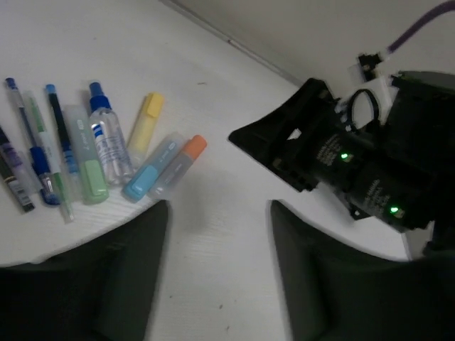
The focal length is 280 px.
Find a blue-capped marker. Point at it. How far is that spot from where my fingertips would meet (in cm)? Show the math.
Where the fingertips would meet: at (218, 204), depth ≈ 14.9 cm
Blue-capped marker: at (136, 188), depth ≈ 32.6 cm
Ahead = object depth − fingertip depth = 32.6 − 14.9 = 17.7 cm
Right of the fingertips ≈ -10.3 cm
Down from the fingertips ≈ 0.0 cm
Total distance = √(ahead² + right² + down²) = √(17.7² + (-10.3)² + 0.0²) = 20.5 cm
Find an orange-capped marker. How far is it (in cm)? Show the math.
Position in the image: (174, 172)
Edge pixels: (170, 162), (184, 173)
Apparent size = √((184 − 170)² + (173 − 162)²) = 18 px
Real size ≈ 2.5 cm
Depth = focal length × real size / apparent size = 280 × 2.5 / 18 = 38.9 cm
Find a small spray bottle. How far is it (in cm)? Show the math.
Position in the image: (109, 140)
Edge pixels: (91, 82), (122, 183)
Apparent size = √((122 − 91)² + (183 − 82)²) = 106 px
Real size ≈ 12.9 cm
Depth = focal length × real size / apparent size = 280 × 12.9 / 106 = 34.1 cm
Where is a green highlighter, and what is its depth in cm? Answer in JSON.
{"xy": [95, 193], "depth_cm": 29.6}
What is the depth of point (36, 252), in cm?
26.0
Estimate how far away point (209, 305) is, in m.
0.343
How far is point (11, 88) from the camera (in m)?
0.294
